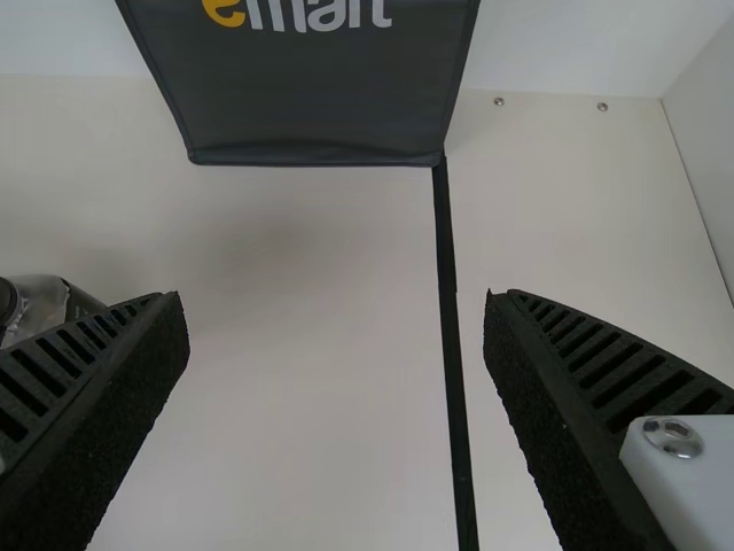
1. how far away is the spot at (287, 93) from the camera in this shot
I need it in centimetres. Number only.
42.9
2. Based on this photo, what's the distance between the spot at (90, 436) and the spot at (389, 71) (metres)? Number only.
0.405
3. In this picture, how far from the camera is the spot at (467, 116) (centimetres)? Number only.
57.8
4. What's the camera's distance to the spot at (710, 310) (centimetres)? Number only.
48.1
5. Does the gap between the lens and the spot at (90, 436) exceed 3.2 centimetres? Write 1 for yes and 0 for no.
1
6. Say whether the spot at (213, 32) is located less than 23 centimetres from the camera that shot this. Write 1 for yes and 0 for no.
0
